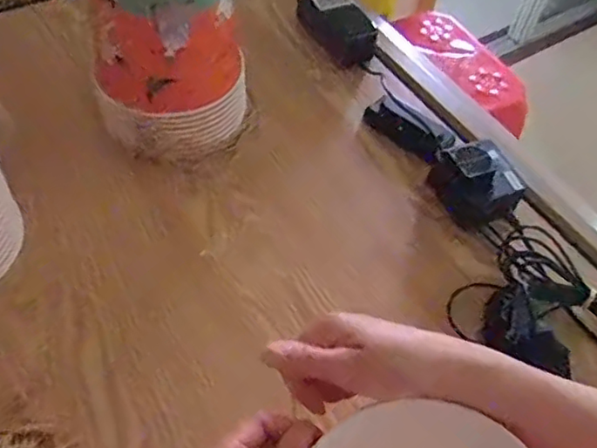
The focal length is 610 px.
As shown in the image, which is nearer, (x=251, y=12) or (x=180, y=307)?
(x=180, y=307)

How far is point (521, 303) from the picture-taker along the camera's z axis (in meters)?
0.58

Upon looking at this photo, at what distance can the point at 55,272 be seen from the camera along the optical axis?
59.5 cm

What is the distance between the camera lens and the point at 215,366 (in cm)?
53.6

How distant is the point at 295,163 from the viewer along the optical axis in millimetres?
693

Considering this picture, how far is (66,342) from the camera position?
54.6 cm

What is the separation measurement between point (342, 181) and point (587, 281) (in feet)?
0.88

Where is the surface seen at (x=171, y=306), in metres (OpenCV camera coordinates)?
(-0.121, 0.078, 0.576)

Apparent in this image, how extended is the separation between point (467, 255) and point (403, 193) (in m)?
0.10

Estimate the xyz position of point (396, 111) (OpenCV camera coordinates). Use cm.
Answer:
(11.3, -13.0, 69.9)

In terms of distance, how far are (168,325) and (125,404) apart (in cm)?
8.2

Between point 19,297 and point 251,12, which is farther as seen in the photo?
point 251,12

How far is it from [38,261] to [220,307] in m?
0.19

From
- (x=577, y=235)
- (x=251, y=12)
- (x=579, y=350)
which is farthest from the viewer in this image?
(x=251, y=12)

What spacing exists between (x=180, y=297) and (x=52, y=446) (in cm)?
16.8

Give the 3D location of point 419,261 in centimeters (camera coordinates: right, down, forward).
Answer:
(12.7, 4.0, 63.3)

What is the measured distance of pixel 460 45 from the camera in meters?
1.09

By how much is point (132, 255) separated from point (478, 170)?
0.37m

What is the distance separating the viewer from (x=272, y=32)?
0.82 meters

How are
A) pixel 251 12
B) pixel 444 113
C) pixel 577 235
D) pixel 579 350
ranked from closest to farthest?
1. pixel 579 350
2. pixel 577 235
3. pixel 444 113
4. pixel 251 12

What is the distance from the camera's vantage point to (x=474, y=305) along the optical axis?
1.895ft

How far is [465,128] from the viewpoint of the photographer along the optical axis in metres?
0.74
